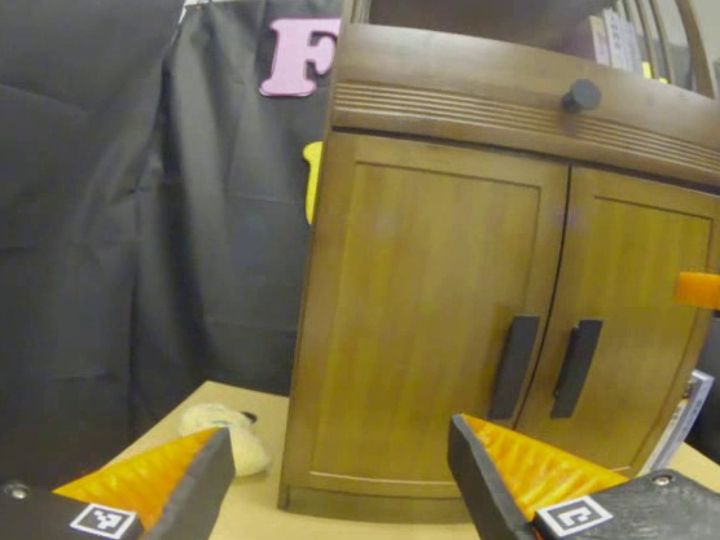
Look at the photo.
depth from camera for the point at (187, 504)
around 0.093 m

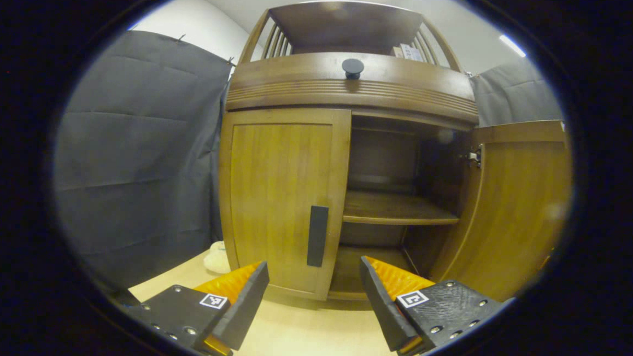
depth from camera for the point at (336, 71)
around 0.288 m

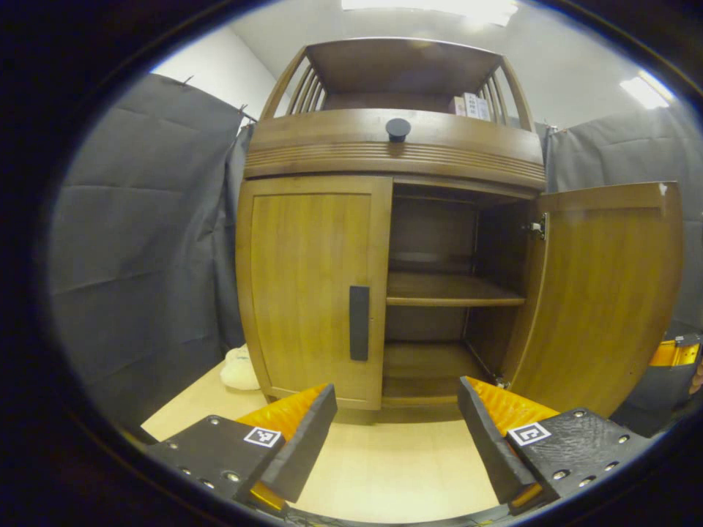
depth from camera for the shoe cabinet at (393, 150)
around 0.346 m

